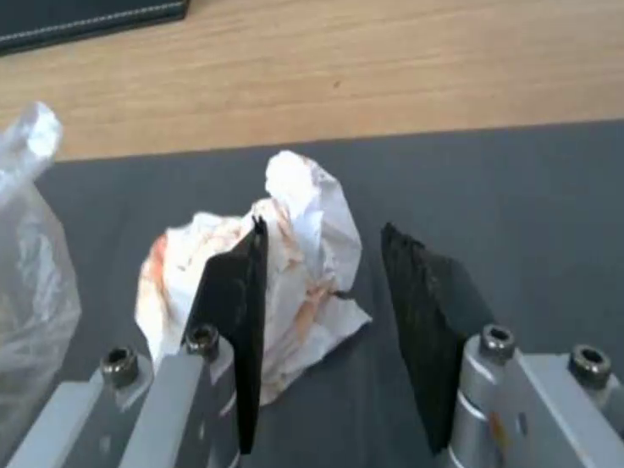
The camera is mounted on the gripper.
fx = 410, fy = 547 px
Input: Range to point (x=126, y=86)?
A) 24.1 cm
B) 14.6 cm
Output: A)
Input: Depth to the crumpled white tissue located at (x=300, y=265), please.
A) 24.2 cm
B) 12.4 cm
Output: B)
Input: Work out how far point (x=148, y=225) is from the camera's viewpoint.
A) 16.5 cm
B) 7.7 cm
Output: A)
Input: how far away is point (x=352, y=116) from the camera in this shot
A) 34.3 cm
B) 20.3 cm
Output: B)
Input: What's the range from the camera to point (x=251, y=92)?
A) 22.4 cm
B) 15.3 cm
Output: A)
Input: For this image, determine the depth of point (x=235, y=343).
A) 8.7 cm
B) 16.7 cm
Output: A)
